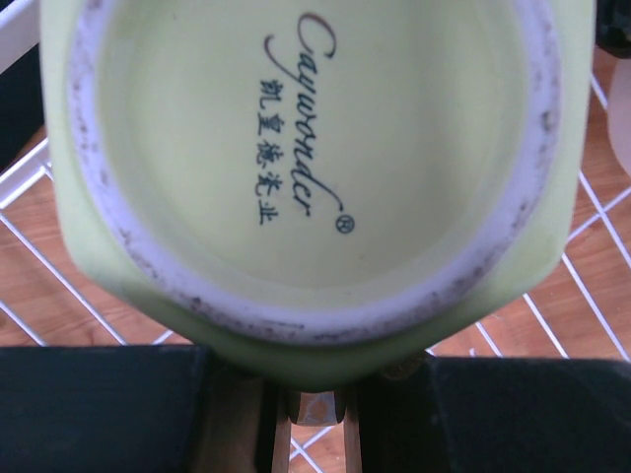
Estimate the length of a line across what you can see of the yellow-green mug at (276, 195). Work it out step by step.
Physical size ~ 8.5 cm
Endpoints: (56, 195), (576, 195)
Size in the image = 576 - 56 = 520 px
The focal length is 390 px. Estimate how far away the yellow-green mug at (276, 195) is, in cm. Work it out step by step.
Distance = focal length * physical size / size in the image = 390 * 8.5 / 520 = 6.4 cm
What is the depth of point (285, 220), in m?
0.06
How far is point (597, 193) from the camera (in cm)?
22.4
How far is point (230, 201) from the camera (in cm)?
6.2
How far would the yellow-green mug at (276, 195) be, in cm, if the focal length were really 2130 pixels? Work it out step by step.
Distance = focal length * physical size / size in the image = 2130 * 8.5 / 520 = 34.8 cm
